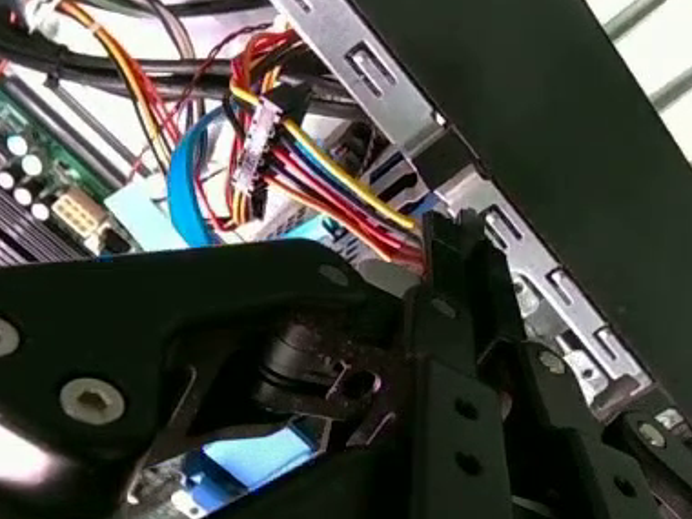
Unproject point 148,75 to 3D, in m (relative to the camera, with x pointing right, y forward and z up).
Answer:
(-0.071, 0.274, 0.066)

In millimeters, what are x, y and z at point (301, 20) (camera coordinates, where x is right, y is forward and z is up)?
(-9, 154, 49)

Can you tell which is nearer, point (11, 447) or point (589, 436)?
point (11, 447)

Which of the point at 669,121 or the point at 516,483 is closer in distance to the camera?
the point at 516,483

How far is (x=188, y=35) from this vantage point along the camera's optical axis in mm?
318

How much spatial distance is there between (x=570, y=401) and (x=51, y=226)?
0.29 m

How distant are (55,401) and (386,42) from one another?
0.344 ft

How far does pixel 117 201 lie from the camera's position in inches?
5.48

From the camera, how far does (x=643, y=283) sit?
0.17 m

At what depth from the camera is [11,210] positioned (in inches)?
13.31

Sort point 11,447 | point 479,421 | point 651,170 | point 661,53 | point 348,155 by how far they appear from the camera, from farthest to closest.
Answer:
point 661,53 → point 348,155 → point 651,170 → point 479,421 → point 11,447

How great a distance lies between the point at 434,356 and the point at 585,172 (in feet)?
0.26

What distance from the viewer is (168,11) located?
0.29 metres

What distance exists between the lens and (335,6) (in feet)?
0.50

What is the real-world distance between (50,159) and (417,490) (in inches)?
11.85

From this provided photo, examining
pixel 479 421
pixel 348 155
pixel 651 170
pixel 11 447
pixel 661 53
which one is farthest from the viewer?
pixel 661 53

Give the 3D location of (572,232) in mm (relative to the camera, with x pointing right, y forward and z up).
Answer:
(54, 167, 6)

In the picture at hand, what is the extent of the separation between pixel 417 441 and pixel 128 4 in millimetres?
263

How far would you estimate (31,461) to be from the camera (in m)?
0.07

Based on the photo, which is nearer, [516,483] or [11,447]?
[11,447]

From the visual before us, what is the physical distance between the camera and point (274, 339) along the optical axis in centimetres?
10.8

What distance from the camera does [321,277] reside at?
0.11 metres
